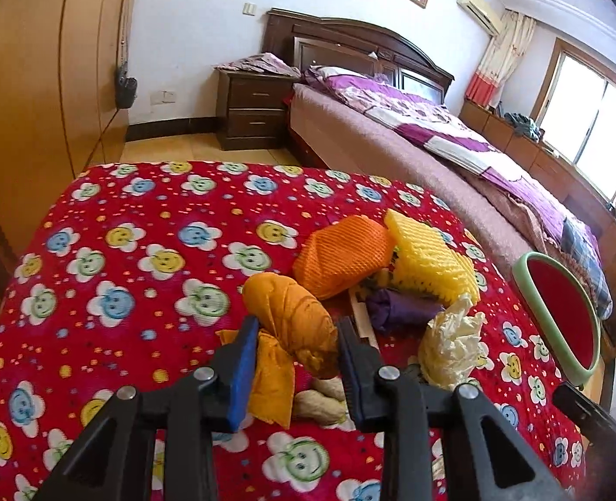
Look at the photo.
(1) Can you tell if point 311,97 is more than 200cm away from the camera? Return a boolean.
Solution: false
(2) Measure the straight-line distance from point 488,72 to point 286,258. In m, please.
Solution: 3.688m
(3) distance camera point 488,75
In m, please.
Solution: 2.183m
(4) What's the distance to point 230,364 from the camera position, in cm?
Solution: 8.1cm
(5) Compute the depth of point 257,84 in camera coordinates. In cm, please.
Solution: 134.3cm
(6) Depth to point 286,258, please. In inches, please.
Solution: 9.2in
